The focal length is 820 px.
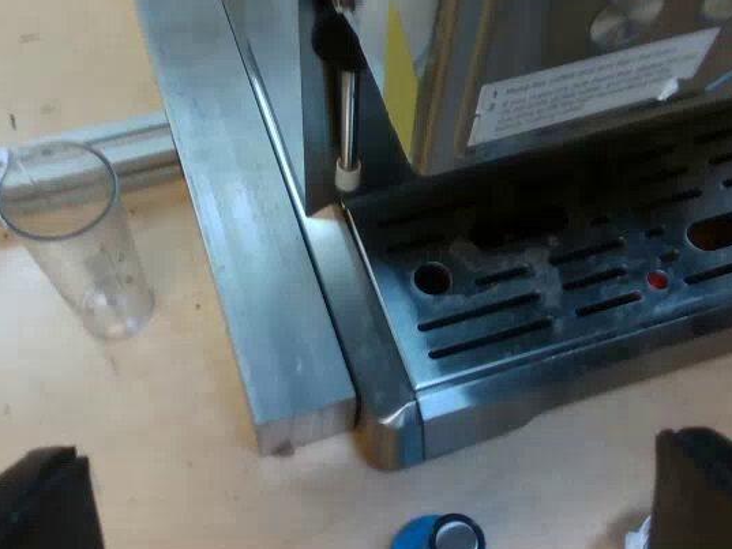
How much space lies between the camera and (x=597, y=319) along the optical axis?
0.415 meters

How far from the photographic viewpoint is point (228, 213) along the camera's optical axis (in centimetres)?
44.1

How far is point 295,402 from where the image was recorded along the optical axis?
15.40 inches

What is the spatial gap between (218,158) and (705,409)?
300 mm

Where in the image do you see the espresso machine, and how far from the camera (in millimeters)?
[550,308], 416 millimeters

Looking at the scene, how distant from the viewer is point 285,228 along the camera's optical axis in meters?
0.438

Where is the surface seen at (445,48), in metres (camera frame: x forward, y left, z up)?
(0.202, -0.019, 0.054)

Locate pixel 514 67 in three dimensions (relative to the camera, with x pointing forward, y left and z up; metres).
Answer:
(0.212, -0.037, 0.052)

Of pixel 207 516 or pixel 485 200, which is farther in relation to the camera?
pixel 485 200

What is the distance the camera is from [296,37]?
1.141ft

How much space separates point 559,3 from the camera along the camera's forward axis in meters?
0.198

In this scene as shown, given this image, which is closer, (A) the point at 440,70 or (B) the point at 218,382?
(A) the point at 440,70

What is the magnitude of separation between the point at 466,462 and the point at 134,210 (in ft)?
0.808

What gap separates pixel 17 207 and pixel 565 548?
1.021ft

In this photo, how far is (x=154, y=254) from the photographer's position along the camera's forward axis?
19.13 inches

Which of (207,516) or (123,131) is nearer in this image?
(207,516)

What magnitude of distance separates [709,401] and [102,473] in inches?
12.89

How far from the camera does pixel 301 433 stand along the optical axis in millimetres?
416
